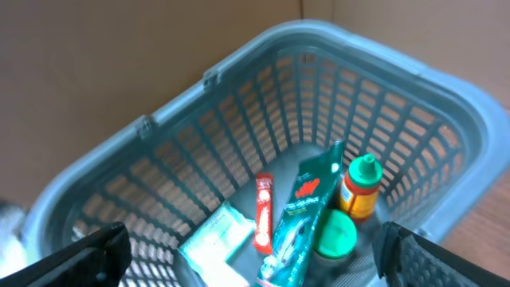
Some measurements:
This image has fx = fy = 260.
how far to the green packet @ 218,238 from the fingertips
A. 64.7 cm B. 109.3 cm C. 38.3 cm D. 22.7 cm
C.
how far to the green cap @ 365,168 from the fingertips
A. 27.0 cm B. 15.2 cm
A.
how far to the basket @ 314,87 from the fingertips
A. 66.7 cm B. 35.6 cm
B.
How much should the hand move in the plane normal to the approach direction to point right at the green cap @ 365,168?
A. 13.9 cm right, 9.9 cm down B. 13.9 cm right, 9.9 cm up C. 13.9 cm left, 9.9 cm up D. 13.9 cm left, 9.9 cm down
A.
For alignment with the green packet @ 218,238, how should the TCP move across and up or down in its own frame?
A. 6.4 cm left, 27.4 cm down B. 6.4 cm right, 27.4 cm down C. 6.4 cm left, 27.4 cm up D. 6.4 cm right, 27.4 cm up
A.
